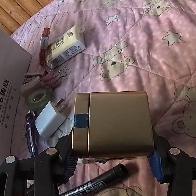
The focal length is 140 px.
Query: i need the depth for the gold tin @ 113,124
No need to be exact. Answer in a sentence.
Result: It's 0.09 m away.
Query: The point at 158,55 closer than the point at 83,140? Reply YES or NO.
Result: NO
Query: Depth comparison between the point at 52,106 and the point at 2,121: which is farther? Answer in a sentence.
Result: The point at 2,121 is further away.
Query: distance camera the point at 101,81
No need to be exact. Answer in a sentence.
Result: I'd estimate 0.19 m.
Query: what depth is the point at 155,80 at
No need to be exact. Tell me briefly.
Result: 0.15 m, roughly.
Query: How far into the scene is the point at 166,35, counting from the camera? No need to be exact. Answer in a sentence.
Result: It's 0.16 m away.
